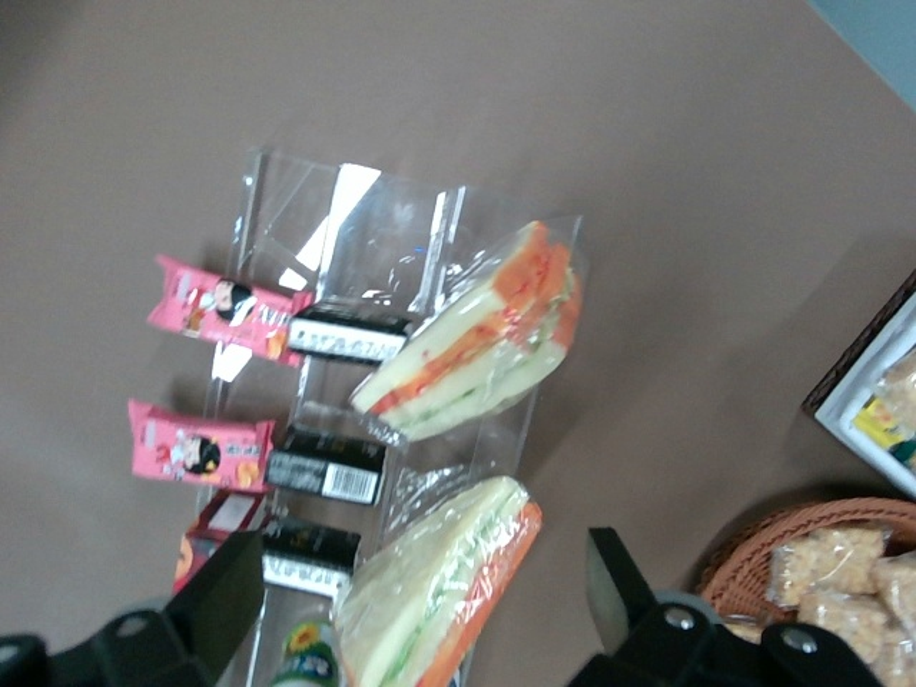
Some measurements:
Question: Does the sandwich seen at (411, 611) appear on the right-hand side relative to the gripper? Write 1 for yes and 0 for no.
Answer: 0

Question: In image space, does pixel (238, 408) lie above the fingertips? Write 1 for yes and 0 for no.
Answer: 1

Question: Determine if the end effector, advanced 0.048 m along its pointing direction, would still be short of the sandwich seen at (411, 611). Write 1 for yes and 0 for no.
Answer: 1

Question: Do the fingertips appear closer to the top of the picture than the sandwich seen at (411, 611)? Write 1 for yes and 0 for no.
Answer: 1

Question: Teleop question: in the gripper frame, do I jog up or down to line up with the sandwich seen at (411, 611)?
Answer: down

